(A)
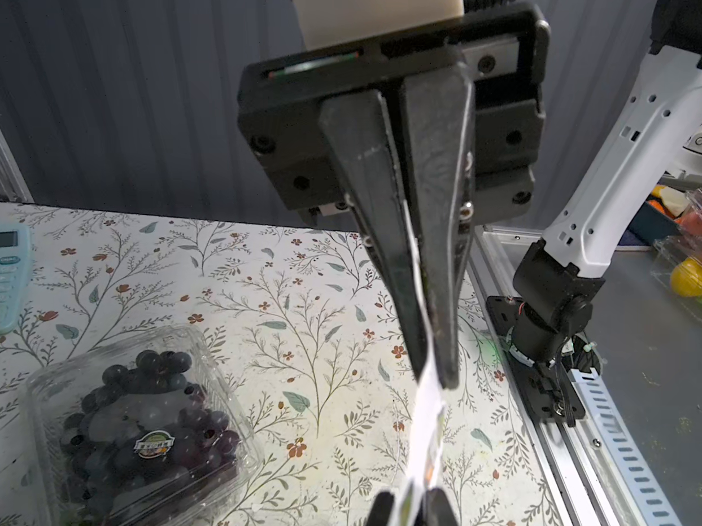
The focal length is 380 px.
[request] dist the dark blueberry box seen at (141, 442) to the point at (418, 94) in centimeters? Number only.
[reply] 30.3
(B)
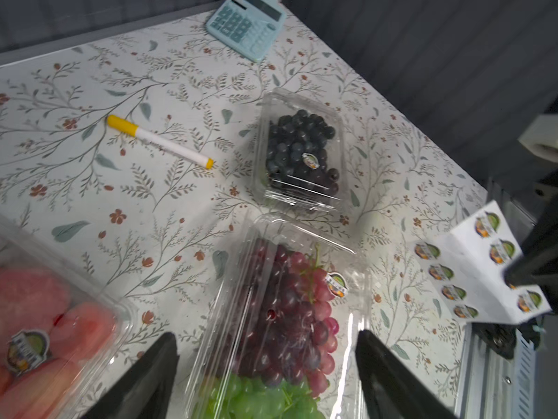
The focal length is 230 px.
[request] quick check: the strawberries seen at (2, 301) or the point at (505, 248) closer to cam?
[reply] strawberries seen at (2, 301)
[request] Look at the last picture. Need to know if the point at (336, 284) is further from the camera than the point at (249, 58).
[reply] No.
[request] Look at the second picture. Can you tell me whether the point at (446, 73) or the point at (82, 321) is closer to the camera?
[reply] point at (82, 321)
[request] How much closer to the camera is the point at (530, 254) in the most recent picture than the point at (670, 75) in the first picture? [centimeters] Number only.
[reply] 9.6
